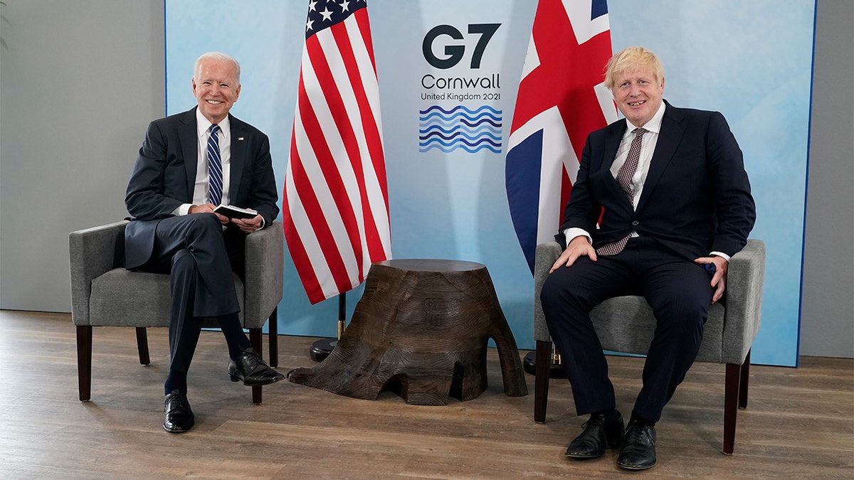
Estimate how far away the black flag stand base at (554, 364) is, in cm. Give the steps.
Edges: (523, 366), (563, 366)
Real size: about 18.3 cm
Size in pixels = 563 - 523 = 40 px
Focal length: about 750 px
Distance from the camera = focal length * real size / size in pixels = 750 * 18.3 / 40 = 343.1 cm
